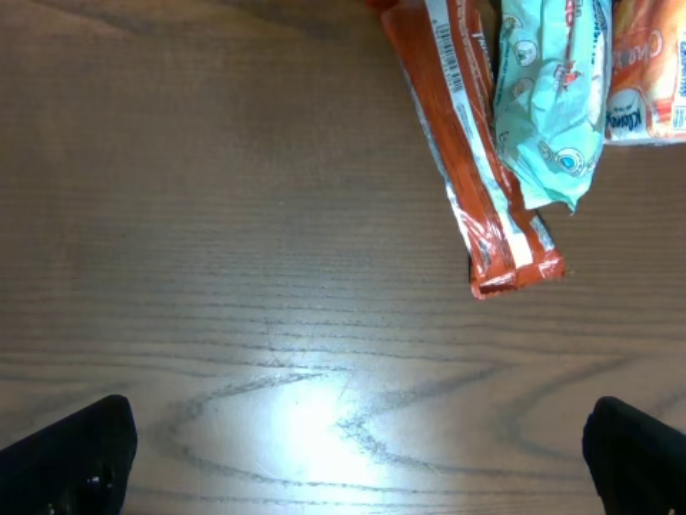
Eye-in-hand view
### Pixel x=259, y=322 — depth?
~26.0cm

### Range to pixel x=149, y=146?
~23.7cm

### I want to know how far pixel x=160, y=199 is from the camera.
~24.2cm

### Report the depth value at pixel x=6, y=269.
~24.3cm

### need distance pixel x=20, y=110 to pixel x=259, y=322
~15.7cm

